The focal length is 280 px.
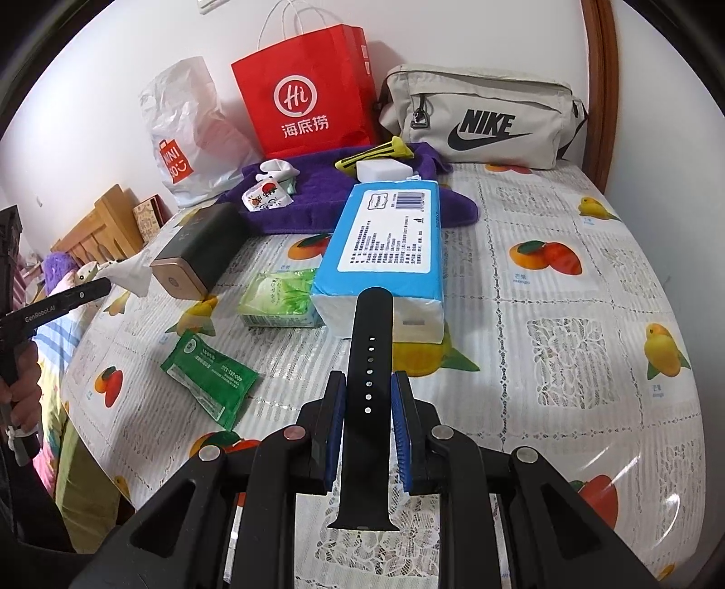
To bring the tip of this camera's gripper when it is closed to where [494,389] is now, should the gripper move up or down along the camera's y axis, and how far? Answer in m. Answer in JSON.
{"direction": "down", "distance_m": 0.020}

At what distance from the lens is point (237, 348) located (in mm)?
236

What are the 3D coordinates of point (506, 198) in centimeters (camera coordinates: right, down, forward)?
(18.7, -14.8, 32.3)

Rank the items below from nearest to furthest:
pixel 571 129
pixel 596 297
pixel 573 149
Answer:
pixel 596 297, pixel 571 129, pixel 573 149

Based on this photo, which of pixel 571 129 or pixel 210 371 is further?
pixel 571 129

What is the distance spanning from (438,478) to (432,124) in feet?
1.547

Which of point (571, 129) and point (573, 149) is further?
point (573, 149)

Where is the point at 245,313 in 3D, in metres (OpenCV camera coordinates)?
(-0.110, 0.005, 0.232)

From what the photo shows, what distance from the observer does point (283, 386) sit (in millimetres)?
203

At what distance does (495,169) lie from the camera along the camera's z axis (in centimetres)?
38.5

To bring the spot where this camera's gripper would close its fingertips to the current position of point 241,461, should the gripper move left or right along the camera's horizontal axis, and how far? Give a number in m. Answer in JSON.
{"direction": "left", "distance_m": 0.038}

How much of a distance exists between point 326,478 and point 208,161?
58.0cm

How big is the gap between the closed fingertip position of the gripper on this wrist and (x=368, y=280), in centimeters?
7.6

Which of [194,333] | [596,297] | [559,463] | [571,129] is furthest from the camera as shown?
[571,129]

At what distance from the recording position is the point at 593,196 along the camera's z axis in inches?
12.16

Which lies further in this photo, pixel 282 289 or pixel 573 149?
pixel 573 149

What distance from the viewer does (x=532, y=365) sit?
176mm

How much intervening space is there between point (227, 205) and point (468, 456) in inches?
14.67

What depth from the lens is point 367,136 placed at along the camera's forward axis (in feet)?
1.406

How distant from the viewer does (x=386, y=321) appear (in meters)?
0.140

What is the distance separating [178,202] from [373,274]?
2.066ft

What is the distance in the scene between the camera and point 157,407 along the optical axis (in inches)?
8.11

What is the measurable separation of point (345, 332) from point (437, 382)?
0.261 ft

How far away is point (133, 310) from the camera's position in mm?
318

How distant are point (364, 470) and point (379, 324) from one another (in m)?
0.070

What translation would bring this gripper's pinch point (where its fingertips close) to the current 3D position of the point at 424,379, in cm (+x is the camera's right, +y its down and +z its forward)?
(3.8, 1.4, 6.0)

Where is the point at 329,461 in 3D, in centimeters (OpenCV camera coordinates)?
(-1.1, 4.4, 7.0)
